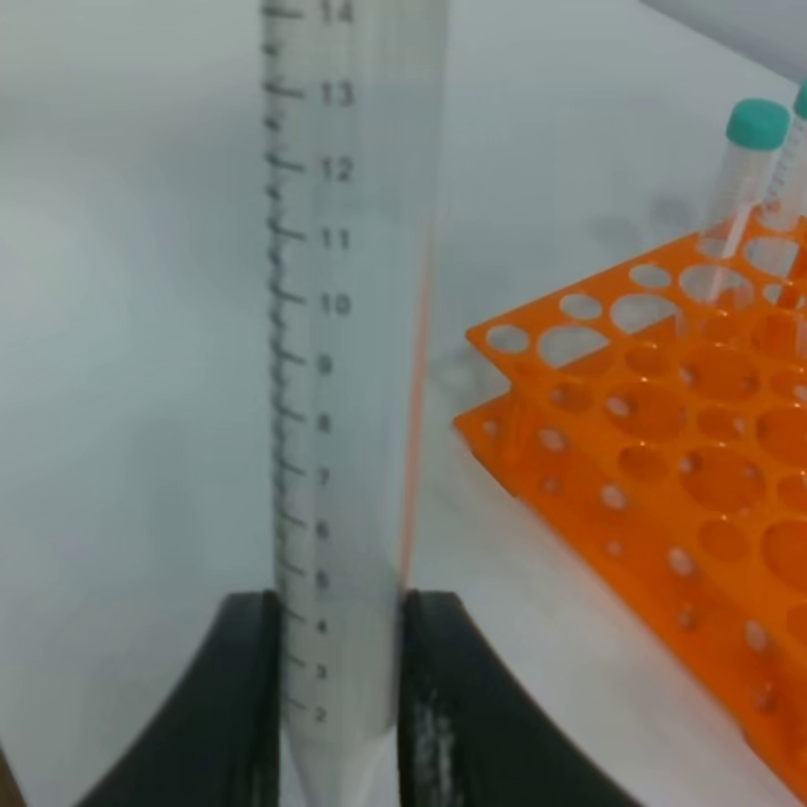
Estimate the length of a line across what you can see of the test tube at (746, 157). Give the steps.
Actual size ≈ 6.7 cm
Edge pixels: (713, 258), (766, 100)
Size in pixels = √((766 - 713)² + (258 - 100)²) = 167 px
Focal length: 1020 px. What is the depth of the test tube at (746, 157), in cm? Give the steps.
Distance from the camera = focal length × actual size / size in pixels = 1020 × 6.7 / 167 = 40.9 cm
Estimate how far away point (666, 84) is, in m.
0.642
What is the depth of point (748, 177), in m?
0.396
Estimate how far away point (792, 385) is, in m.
0.392
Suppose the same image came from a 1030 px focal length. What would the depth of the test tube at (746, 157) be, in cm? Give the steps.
Distance from the camera = focal length × actual size / size in pixels = 1030 × 6.7 / 167 = 41.3 cm
